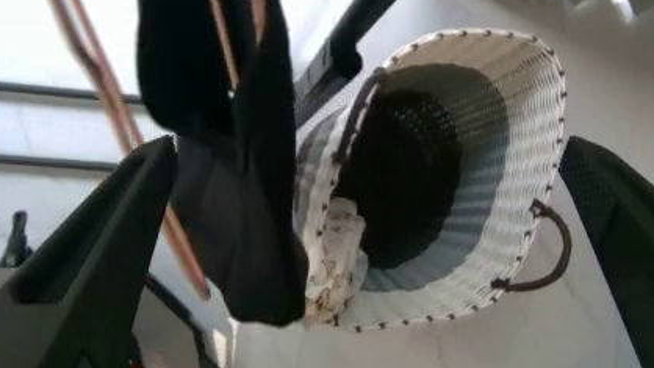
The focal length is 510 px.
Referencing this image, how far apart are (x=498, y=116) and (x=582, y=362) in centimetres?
75.5

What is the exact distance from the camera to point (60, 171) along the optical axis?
102.9 cm

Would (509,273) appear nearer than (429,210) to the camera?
Yes

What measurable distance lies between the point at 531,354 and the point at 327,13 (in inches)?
37.75

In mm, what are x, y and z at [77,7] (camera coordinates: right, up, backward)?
(-499, 354, -1001)

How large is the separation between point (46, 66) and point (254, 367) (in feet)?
2.506

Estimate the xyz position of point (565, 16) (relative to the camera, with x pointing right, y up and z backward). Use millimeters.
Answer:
(598, 420, -1253)

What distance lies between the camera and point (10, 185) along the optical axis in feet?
3.317

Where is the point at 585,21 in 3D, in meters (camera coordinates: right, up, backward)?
(0.657, 0.413, -1.268)

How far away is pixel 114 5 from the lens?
1.023 meters

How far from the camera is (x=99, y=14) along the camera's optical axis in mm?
1020

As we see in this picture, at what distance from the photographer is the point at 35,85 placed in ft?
3.281

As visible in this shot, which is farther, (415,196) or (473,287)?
(415,196)

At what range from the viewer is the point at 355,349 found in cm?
118.3

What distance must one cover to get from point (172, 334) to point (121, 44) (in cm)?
58.7

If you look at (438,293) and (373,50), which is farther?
(373,50)

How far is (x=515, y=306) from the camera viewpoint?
126.0 centimetres

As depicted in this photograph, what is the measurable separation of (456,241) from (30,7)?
0.950 metres

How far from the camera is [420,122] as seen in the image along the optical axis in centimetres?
109.7

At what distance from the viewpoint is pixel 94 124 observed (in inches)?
40.84

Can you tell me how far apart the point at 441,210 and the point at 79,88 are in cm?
78.6
